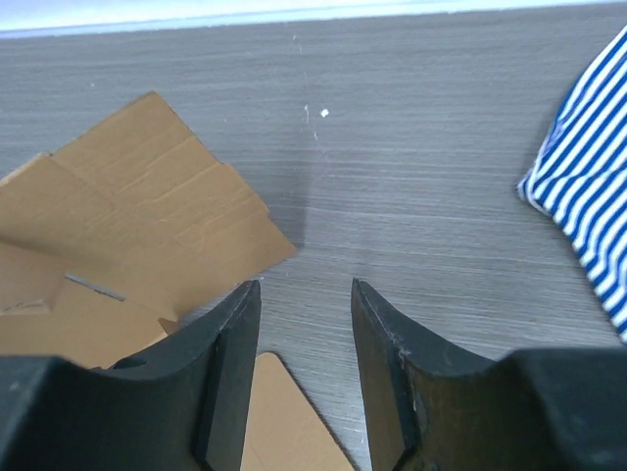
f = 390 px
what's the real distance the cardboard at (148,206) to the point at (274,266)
They're about 13.7 cm apart.
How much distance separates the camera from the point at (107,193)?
I'd estimate 20.4 cm.
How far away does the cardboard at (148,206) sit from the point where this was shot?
It's roughly 22.2 cm from the lens.
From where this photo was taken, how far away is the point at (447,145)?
32.5 cm, roughly.
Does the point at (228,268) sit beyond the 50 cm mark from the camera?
No.
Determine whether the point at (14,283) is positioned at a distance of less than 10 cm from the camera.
No.
